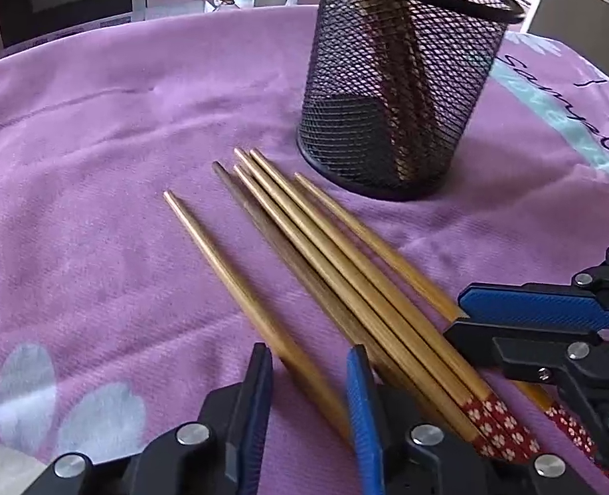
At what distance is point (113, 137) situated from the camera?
18.1 cm

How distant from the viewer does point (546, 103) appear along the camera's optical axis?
28.1 centimetres

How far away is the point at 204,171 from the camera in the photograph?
0.571ft

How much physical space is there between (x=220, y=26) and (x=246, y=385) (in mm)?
250

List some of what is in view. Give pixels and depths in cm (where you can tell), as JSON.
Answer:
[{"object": "pink flowered cloth", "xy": [38, 224], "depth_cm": 14.3}, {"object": "black mesh cup", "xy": [404, 78]}]

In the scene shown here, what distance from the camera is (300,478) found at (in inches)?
4.03

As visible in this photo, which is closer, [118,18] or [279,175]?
[279,175]

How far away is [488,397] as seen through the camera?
0.381ft

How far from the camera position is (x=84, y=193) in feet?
0.52

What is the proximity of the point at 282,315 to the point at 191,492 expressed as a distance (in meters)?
0.07

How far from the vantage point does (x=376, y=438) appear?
0.254 feet

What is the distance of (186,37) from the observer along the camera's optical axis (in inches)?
9.54

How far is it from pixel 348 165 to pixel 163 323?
10.0cm

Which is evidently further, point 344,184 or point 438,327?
point 344,184

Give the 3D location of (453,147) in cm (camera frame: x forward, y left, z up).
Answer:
(17.6, -6.8, 4.6)

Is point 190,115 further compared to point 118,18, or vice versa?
point 118,18

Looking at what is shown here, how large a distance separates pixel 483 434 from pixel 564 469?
5.1 centimetres

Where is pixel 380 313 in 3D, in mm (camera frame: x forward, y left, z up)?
(135, -26, -22)
